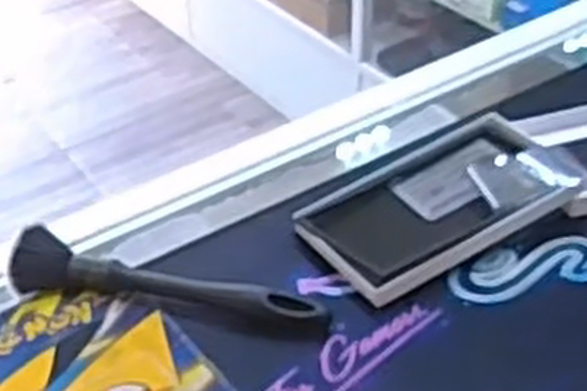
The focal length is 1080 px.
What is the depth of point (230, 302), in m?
0.699
